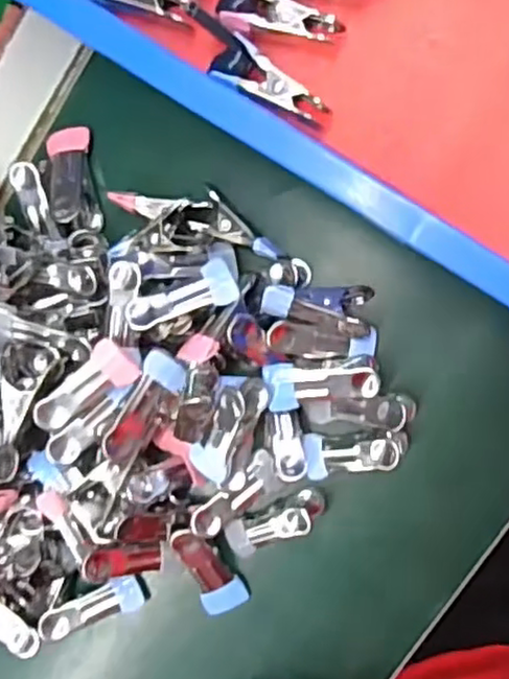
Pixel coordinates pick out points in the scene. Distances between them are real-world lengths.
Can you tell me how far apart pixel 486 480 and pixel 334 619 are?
0.349ft

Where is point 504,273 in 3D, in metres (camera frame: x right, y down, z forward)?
(0.098, -0.025, 0.265)

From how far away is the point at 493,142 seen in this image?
0.305 meters

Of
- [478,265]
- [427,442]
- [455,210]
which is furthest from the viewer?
[427,442]

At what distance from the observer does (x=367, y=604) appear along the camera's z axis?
35.2 cm

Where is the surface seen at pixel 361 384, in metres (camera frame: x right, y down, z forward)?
(0.050, 0.021, 0.318)

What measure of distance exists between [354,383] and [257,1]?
17.1 cm

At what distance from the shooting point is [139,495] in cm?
31.9

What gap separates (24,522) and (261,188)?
0.206 m

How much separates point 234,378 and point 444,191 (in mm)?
130

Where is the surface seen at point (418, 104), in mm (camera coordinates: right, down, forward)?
(74, -104, 310)

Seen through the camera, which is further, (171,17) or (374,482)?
(374,482)

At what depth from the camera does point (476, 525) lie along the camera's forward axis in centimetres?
34.2

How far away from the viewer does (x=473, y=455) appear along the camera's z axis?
0.344 m

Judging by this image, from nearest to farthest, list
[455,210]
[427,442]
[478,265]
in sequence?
[478,265]
[455,210]
[427,442]

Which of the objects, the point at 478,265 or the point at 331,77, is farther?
the point at 331,77

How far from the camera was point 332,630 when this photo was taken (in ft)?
1.165

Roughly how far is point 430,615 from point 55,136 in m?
0.305

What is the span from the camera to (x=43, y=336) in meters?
0.333

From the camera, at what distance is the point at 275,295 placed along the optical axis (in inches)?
12.71

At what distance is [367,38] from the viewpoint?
12.32 inches

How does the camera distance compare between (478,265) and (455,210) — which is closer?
(478,265)

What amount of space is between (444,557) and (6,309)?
24.2 cm
